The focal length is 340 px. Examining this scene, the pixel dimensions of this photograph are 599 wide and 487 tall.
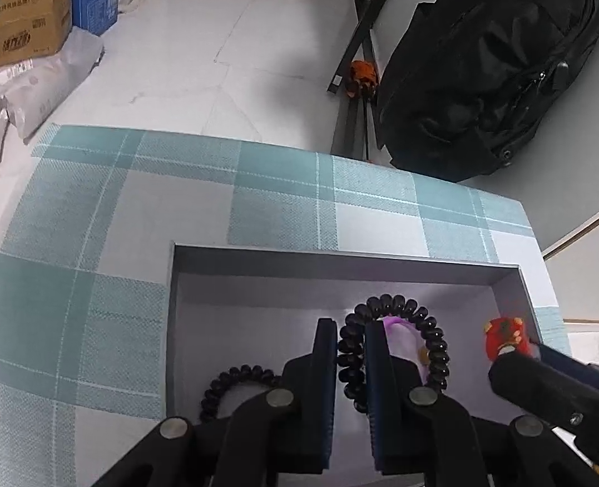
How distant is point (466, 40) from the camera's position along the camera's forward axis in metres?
0.31

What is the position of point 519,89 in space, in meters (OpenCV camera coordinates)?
(0.243, -0.179, 0.301)

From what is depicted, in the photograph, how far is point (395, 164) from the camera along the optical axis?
505 millimetres

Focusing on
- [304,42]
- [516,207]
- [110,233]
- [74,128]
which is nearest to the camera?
[110,233]

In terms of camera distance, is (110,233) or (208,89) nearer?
(110,233)

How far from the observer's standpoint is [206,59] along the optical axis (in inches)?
37.80

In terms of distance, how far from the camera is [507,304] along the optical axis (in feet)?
0.56

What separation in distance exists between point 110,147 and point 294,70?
0.98 m

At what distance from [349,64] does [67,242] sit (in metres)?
0.95

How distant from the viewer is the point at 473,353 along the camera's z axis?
0.616 feet

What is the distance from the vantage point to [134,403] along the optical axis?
0.14m

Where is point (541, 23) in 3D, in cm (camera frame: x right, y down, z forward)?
(23.6, -23.0, 22.9)

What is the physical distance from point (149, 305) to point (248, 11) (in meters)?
1.45

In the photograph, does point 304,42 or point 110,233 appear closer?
point 110,233

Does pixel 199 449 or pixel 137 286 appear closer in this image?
pixel 199 449

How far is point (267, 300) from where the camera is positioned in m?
0.17

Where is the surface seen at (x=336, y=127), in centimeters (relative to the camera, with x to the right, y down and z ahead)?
(10.1, -33.3, 93.9)

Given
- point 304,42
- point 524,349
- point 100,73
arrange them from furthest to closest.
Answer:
point 304,42 > point 100,73 > point 524,349

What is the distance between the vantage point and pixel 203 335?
0.548 ft

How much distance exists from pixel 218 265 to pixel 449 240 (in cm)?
18.6

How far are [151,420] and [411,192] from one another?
241mm

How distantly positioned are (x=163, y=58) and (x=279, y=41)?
0.45 meters

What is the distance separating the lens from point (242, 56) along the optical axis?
3.328 ft
